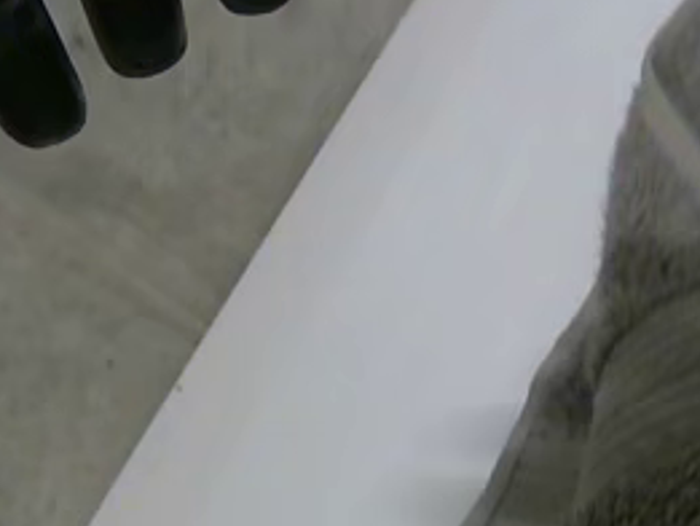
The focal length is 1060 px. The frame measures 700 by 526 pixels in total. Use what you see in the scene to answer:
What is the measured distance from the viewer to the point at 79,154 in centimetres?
62.8

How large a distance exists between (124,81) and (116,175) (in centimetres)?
5.6

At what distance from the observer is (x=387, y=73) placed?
0.66 meters

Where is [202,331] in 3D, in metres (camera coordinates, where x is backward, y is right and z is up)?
(-0.645, -0.088, -0.042)

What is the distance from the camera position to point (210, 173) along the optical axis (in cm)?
66.1

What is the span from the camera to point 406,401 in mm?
339

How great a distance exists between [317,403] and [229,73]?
0.32 m

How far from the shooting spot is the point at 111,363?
2.035ft

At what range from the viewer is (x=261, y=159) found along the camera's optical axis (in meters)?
0.68

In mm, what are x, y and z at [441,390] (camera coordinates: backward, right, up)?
(-324, 28, -40)

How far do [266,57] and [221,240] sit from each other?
0.12 metres

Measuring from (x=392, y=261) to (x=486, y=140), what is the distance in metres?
0.06

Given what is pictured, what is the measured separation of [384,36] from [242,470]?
1.258 ft

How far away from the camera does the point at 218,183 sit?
2.172ft

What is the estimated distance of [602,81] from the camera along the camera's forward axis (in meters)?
0.37

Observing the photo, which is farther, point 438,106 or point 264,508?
point 438,106

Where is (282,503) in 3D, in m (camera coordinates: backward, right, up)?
(-0.373, -0.024, -0.086)

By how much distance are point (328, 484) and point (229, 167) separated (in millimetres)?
350

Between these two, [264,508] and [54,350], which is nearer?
[264,508]

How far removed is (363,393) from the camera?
0.37m
